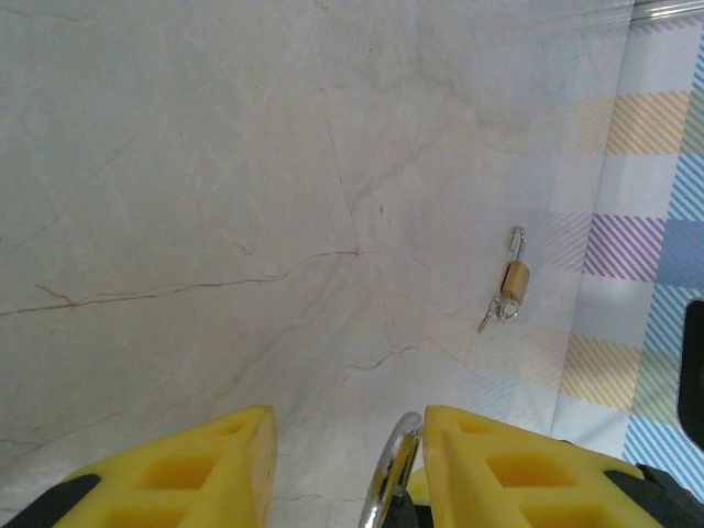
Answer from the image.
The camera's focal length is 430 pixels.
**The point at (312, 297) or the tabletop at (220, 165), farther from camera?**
The point at (312, 297).

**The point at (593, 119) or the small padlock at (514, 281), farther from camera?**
The point at (593, 119).

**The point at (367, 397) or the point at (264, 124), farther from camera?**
The point at (367, 397).

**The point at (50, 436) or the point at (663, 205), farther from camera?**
The point at (663, 205).

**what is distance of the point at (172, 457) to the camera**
3 inches.

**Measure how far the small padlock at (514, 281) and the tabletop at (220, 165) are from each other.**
10 inches.

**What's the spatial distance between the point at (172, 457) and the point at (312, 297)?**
3 inches.

